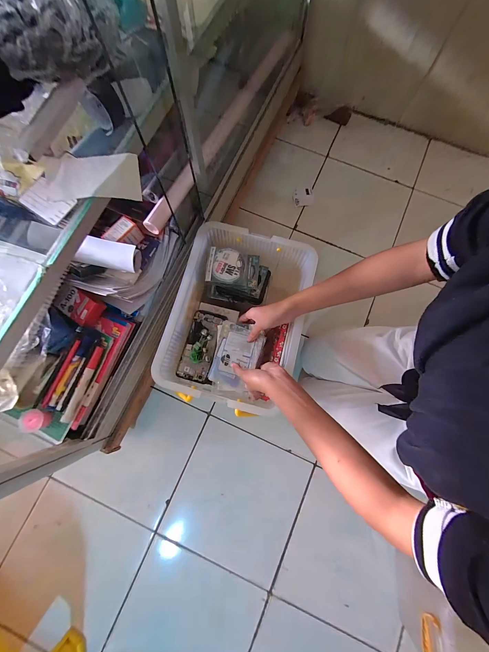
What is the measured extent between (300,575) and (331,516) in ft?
0.479

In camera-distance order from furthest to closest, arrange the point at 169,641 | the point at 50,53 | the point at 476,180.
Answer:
the point at 476,180 > the point at 169,641 > the point at 50,53

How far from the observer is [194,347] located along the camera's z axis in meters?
0.527

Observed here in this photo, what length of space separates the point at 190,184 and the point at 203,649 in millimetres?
1007

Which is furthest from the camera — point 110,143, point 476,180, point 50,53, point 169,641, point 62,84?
point 476,180

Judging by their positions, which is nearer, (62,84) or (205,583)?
(62,84)

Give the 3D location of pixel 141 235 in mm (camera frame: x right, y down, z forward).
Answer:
(-216, -189, 506)

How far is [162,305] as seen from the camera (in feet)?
1.747

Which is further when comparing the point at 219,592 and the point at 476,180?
the point at 476,180

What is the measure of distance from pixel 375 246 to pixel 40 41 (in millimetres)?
816

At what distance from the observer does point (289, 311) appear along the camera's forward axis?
44.2cm

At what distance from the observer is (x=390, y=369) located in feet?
1.581

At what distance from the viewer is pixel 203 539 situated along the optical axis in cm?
57.4

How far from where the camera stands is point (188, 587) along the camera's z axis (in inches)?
23.22

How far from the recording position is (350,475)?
290 mm

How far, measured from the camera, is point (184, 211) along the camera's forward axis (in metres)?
0.493

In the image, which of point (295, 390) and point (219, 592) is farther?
point (219, 592)

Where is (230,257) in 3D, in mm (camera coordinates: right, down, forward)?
(-30, -153, 538)

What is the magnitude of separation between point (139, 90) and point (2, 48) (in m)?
0.220

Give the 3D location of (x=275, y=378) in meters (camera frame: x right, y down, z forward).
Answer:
(0.049, 0.083, 0.381)

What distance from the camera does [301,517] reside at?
619 millimetres

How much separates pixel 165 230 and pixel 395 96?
93.9cm

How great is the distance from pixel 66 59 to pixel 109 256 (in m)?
0.257
